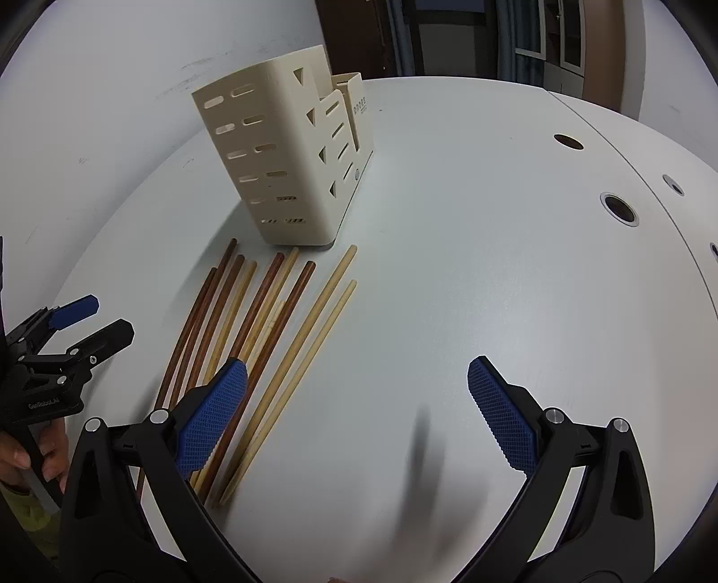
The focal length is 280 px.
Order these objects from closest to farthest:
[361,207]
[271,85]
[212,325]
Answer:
[271,85] < [212,325] < [361,207]

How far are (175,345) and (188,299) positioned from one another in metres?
0.053

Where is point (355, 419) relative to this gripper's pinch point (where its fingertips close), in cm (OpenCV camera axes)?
(-0.2, 4.7, 2.7)

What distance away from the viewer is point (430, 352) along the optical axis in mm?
175

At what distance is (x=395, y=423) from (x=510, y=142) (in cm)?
40.9

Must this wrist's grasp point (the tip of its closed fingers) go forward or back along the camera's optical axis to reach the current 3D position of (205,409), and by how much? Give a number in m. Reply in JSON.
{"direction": "back", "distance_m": 0.054}

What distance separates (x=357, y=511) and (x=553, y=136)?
1.883 ft

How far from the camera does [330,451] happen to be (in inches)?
5.71

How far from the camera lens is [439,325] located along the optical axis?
7.29 inches

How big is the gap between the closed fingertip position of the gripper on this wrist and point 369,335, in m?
0.062

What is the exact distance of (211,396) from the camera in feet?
0.264

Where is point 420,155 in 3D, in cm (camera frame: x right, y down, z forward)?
(8.5, -17.1, 33.4)

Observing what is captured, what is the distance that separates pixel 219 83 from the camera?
12.4 centimetres

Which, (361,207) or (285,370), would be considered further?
(361,207)

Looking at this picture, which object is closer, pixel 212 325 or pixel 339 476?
pixel 339 476

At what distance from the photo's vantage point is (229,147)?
6.63 inches

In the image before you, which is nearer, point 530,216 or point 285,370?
point 285,370

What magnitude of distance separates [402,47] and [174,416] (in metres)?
3.348

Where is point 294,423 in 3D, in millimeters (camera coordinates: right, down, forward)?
(-40, 90, 159)

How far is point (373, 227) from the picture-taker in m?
0.258

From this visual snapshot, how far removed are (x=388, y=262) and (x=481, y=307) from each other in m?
0.084

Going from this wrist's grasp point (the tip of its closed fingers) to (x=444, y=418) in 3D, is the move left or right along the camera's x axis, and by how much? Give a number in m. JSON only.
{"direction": "right", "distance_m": 0.051}

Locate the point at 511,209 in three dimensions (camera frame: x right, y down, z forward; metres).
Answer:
(0.158, -0.076, 0.244)

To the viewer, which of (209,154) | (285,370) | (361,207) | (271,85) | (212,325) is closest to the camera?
(271,85)

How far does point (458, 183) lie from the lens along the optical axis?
283 mm

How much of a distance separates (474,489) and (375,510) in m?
0.057

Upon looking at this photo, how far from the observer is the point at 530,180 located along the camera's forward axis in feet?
0.893
